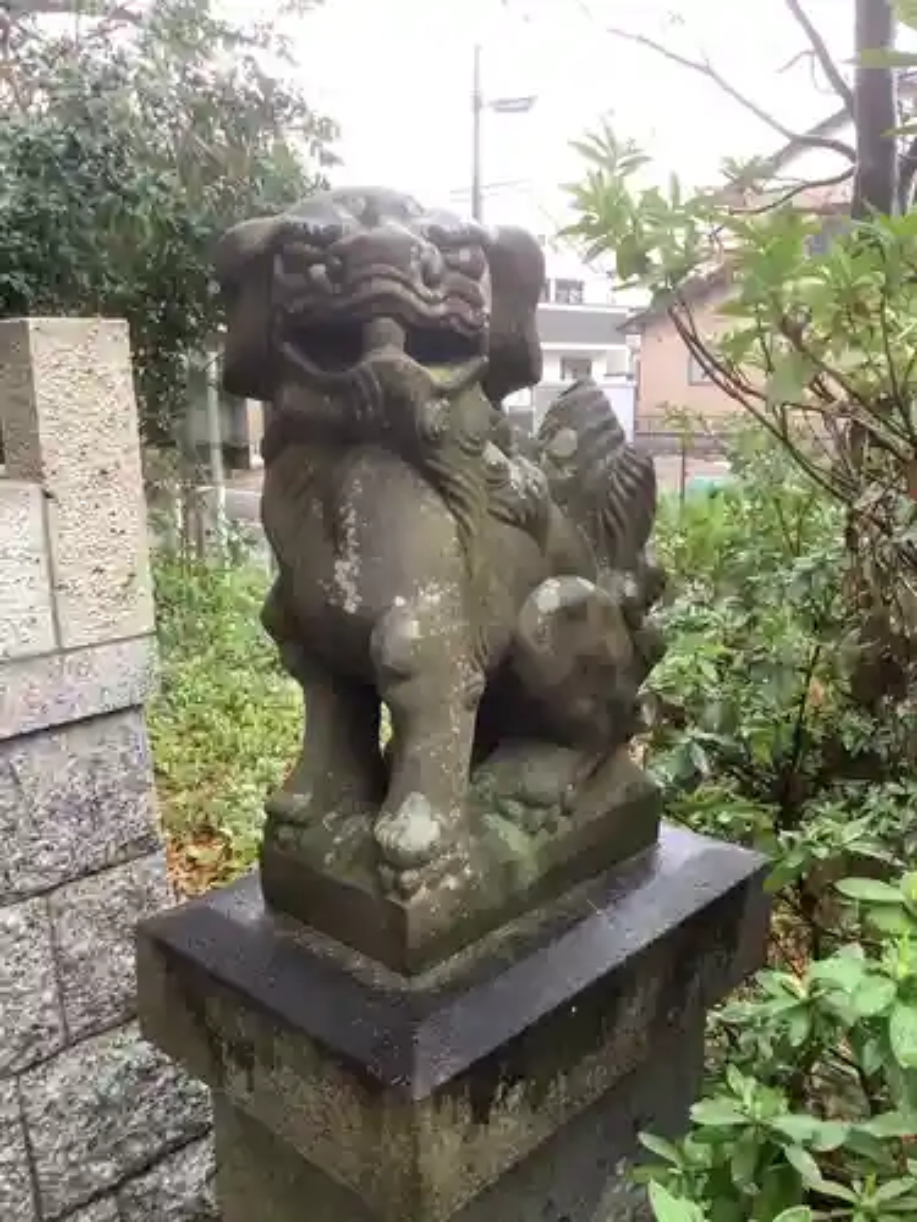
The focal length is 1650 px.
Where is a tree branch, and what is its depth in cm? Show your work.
Pixel: (734, 94)
Opposite edges: (607, 28), (854, 160)
Size in pixels = √((854 - 607)² + (160 - 28)²) = 280 px
Actual size ≈ 81.7 cm
Depth = focal length × actual size / size in pixels = 1650 × 81.7 / 280 = 481.4 cm
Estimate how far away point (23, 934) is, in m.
3.997
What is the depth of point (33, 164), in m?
5.616
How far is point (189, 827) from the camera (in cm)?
541.2
